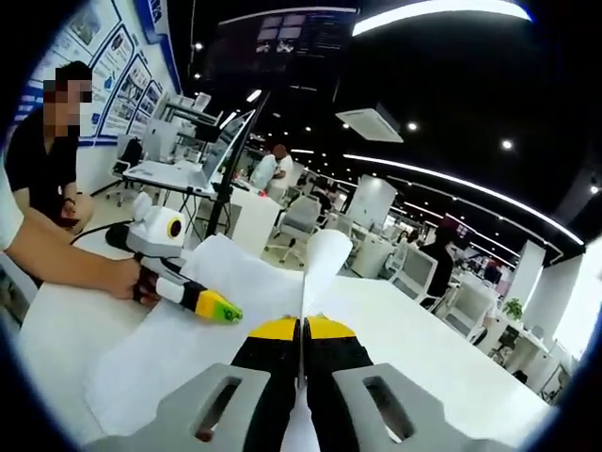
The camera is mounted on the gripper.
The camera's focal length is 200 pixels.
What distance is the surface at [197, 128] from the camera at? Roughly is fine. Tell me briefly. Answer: The depth is 3644 mm.
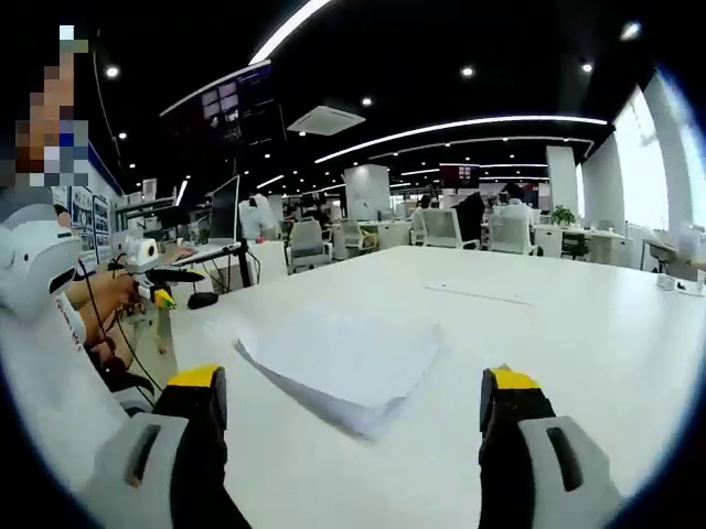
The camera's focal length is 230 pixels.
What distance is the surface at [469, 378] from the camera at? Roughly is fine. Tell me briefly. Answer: The depth is 239 mm.
